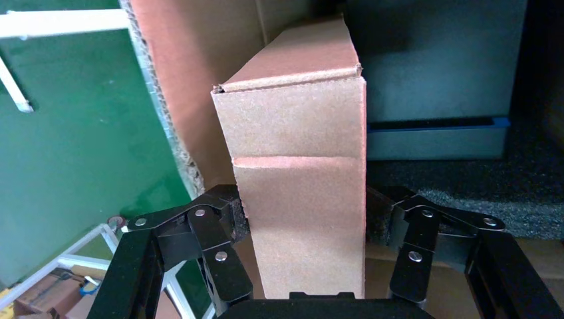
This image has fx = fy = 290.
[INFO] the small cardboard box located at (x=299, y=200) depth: 128 millimetres
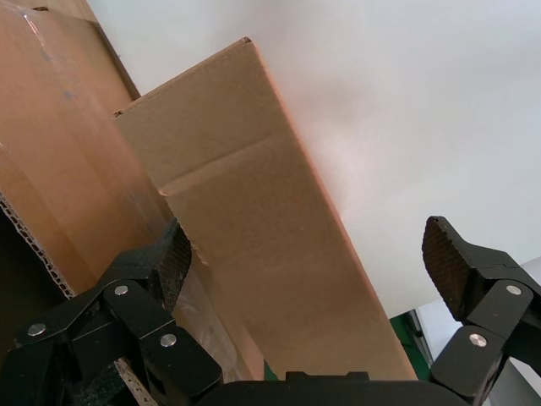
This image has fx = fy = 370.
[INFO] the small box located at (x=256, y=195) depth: 127 millimetres
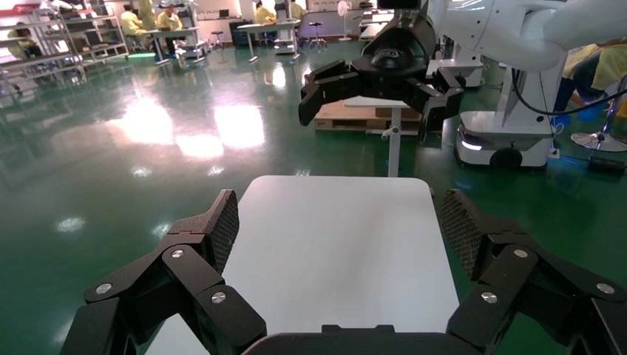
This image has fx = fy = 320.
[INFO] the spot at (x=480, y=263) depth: 123 millimetres
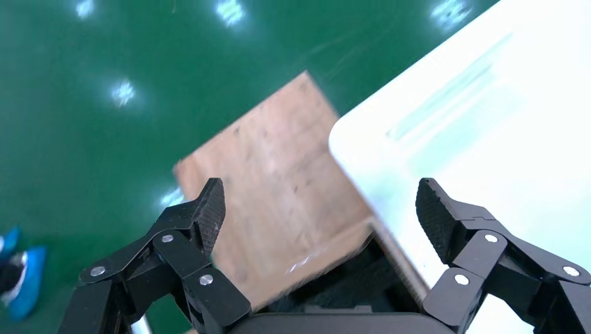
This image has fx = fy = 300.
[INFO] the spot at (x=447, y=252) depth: 125 millimetres
